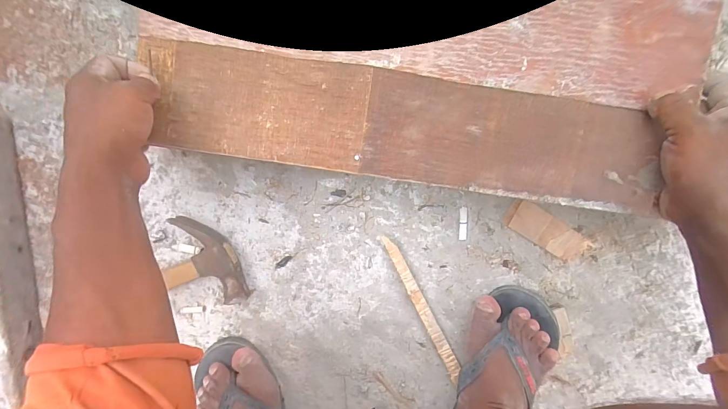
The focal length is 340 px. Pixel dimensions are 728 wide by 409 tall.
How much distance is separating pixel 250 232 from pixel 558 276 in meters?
0.399

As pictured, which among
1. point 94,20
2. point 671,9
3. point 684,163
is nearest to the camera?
point 684,163

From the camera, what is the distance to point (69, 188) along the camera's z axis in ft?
0.782

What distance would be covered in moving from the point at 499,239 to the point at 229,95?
13.88 inches

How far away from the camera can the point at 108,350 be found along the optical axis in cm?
21.0

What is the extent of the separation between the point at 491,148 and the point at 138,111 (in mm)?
305

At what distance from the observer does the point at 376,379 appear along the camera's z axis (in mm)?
461

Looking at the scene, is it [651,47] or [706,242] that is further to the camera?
[651,47]

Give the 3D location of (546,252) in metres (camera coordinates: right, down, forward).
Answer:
(0.231, 0.061, 0.432)

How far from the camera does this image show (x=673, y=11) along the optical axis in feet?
0.978

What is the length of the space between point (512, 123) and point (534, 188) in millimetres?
64

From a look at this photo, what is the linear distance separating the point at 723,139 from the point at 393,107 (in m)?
0.255

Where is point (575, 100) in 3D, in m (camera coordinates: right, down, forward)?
(0.193, -0.095, 0.311)

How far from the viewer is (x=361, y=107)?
12.85 inches

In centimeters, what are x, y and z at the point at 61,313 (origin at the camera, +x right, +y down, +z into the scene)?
(-19.3, 7.0, 21.7)

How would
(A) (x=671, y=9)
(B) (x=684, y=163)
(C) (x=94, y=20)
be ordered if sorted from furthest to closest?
(C) (x=94, y=20)
(A) (x=671, y=9)
(B) (x=684, y=163)

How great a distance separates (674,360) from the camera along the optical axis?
1.475 ft

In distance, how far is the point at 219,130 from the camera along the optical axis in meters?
0.338

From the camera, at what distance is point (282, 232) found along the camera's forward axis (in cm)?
43.7

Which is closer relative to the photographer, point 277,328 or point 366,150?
point 366,150

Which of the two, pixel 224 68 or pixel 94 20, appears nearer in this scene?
pixel 224 68

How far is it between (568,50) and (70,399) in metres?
0.446

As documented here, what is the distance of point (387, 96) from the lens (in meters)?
0.324
